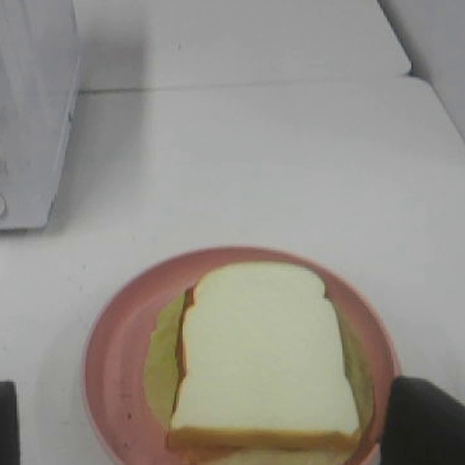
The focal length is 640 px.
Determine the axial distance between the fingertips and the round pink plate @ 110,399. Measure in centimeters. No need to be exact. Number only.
27

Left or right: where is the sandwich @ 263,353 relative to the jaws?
right

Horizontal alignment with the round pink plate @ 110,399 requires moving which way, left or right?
left

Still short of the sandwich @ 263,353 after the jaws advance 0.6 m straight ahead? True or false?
False

